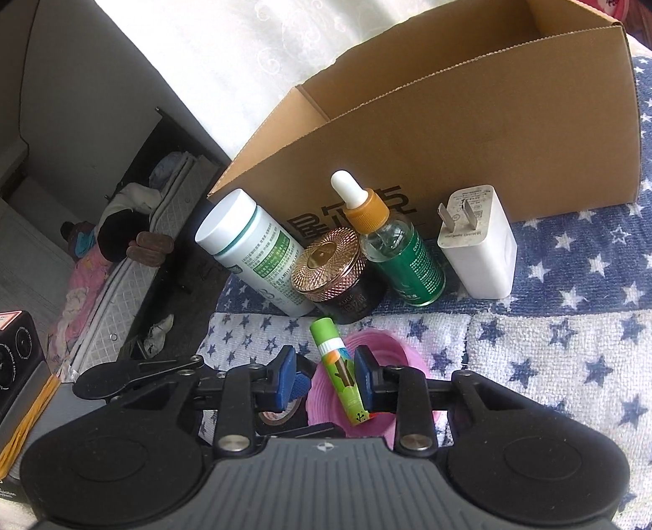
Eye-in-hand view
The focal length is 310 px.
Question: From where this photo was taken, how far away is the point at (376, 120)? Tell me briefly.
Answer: I'd say 15 cm.

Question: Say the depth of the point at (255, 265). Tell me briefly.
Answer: Approximately 22 cm.

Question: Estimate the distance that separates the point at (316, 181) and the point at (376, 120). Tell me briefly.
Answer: Straight line: 7 cm.

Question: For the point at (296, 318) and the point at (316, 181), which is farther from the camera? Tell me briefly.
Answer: I think the point at (296, 318).

